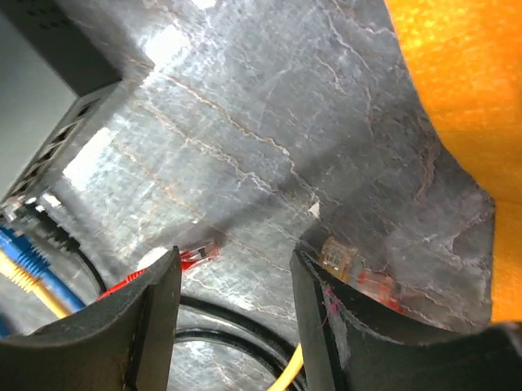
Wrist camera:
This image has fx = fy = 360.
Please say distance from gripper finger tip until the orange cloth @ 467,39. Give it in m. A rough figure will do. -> 0.11m
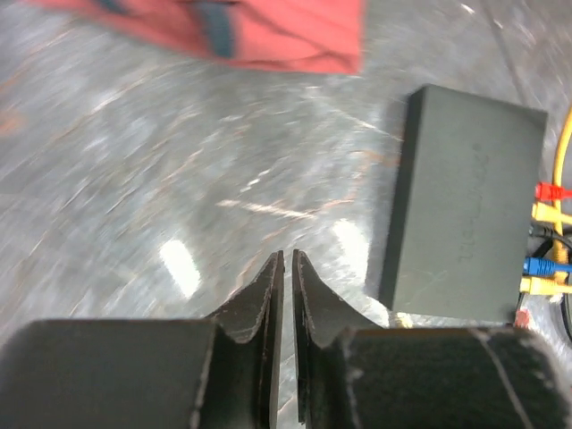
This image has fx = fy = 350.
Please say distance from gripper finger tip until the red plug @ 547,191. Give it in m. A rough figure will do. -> 0.24m
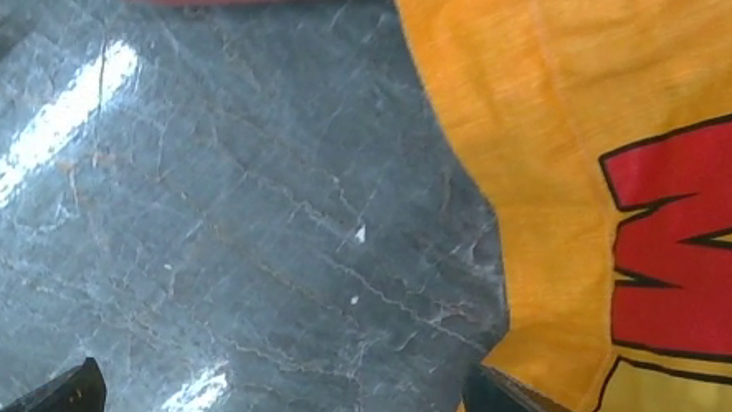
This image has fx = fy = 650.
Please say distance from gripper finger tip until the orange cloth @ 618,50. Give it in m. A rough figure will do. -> 0.16m
